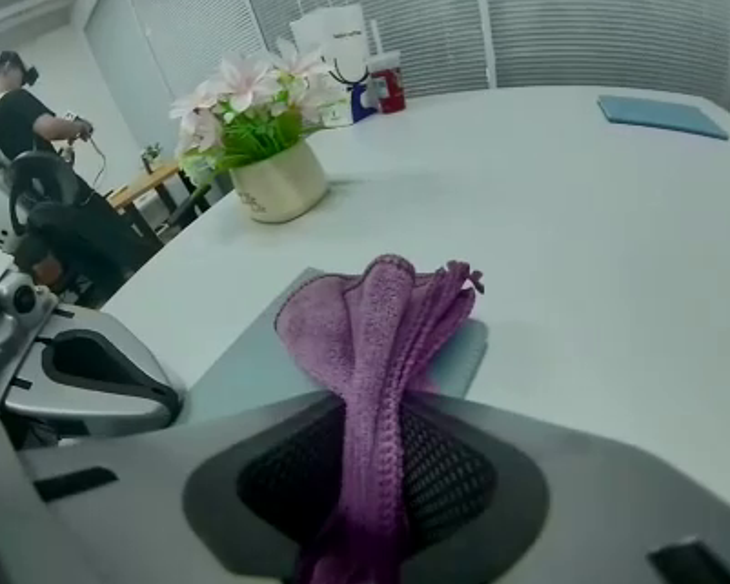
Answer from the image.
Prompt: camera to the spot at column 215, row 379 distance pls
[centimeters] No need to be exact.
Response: 17 cm

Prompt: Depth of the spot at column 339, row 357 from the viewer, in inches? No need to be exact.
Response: 4 in

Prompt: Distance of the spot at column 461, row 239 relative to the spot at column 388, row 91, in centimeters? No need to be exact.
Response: 55 cm

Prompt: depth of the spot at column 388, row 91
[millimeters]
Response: 553 mm

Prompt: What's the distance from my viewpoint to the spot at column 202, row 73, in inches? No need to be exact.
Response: 55 in

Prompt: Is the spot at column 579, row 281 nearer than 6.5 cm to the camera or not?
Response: no

